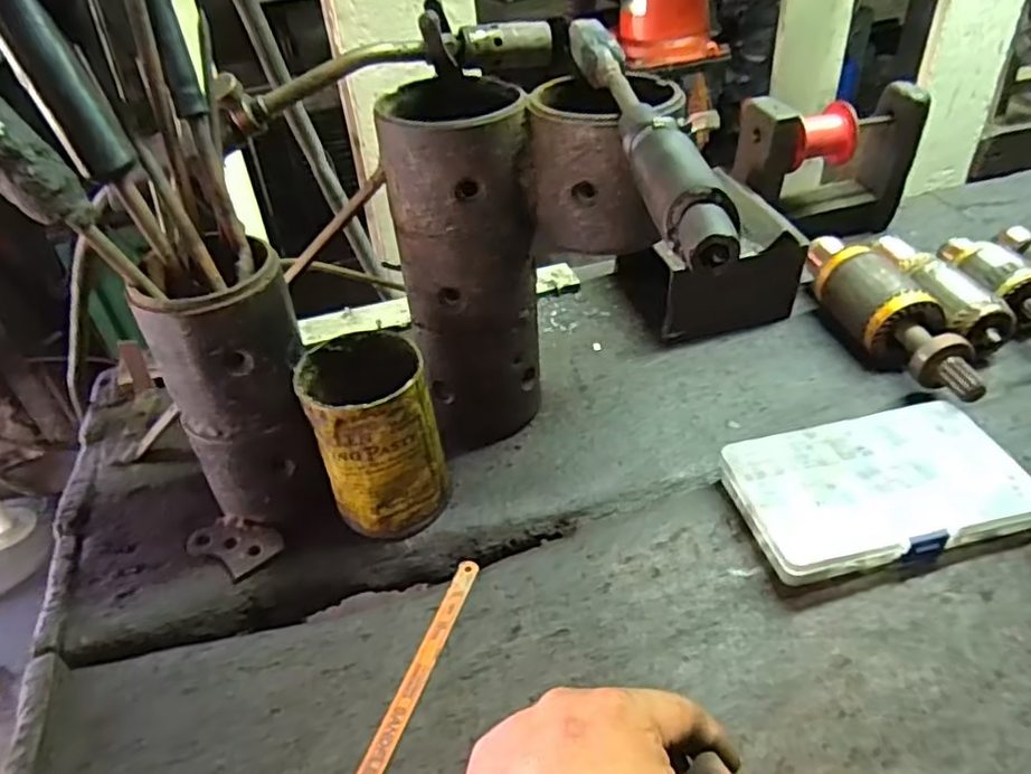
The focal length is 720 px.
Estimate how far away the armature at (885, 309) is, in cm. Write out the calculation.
Opposite edges: (809, 245), (981, 398)
Physical span ~ 18.3 cm
Apparent span = sqrt((981 - 809)**2 + (398 - 245)**2) = 230 px
Depth = focal length * physical span / apparent span = 720 * 18.3 / 230 = 57.3 cm
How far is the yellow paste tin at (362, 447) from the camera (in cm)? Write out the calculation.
Opposite edges: (343, 334), (417, 534)
Physical span ~ 13.6 cm
Apparent span = sqrt((417 - 343)**2 + (534 - 334)**2) = 213 px
Depth = focal length * physical span / apparent span = 720 * 13.6 / 213 = 46.0 cm
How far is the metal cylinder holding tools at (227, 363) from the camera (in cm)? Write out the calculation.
Opposite edges: (205, 294), (297, 519)
Physical span ~ 15.0 cm
Apparent span = sqrt((297 - 205)**2 + (519 - 294)**2) = 243 px
Depth = focal length * physical span / apparent span = 720 * 15.0 / 243 = 44.4 cm
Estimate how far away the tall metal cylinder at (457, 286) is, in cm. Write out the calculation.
Opposite edges: (438, 77), (484, 447)
Physical span ~ 25.3 cm
Apparent span = sqrt((484 - 438)**2 + (447 - 77)**2) = 373 px
Depth = focal length * physical span / apparent span = 720 * 25.3 / 373 = 48.8 cm
